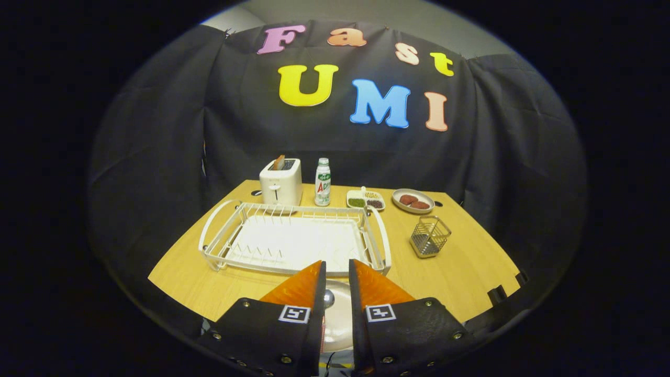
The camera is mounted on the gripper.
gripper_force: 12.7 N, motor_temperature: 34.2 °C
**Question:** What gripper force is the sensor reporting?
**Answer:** 12.7 N

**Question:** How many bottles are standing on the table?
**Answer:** Just one

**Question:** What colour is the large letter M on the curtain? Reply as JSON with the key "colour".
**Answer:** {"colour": "blue"}

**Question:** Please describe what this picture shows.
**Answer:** A robot gripper faces a wooden table holding a dish rack, a toaster, a bottle, a wire basket and some dishes, with colourful letters on a black curtain behind.

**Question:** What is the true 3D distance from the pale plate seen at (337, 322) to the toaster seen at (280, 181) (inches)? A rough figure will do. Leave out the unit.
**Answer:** 18

